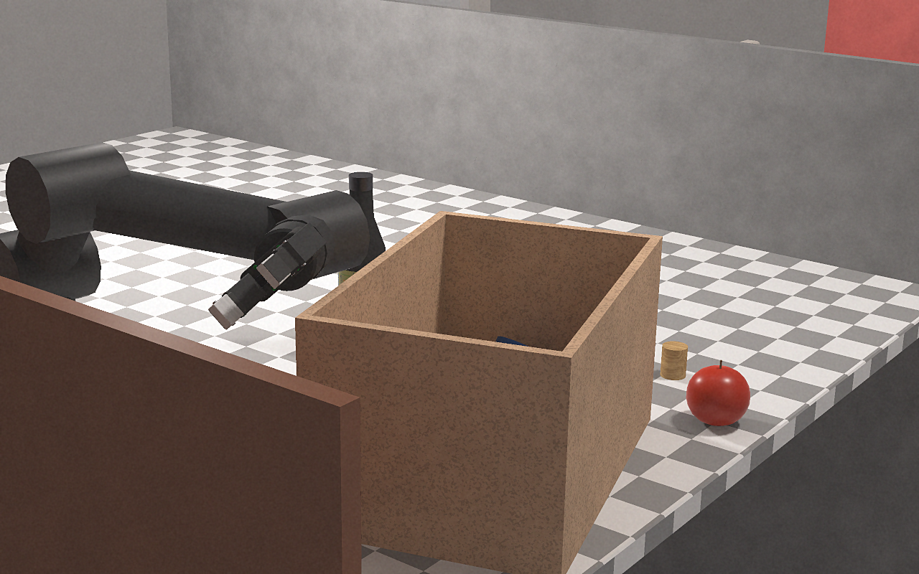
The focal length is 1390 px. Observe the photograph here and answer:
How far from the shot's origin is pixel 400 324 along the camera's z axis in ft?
4.904

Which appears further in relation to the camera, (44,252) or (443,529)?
(44,252)

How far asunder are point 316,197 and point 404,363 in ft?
1.326

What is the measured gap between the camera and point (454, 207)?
2.414 m

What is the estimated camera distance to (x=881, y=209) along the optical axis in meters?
2.070

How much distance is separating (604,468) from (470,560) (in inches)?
7.14

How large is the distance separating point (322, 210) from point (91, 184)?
0.252 metres

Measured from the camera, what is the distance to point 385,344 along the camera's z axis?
124.0 centimetres

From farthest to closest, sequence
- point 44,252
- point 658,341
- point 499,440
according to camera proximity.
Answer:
point 658,341 > point 44,252 > point 499,440

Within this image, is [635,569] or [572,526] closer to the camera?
[572,526]

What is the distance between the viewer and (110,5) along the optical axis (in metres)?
4.565

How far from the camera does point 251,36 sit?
2774 mm

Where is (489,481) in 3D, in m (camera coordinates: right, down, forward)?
(0.027, 0.174, 1.247)

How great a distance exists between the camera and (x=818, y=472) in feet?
7.372

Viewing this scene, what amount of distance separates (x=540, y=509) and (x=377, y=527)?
0.166 m

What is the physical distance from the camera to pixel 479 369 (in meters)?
1.216

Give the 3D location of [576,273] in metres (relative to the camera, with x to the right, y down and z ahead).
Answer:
(0.131, -0.015, 1.557)
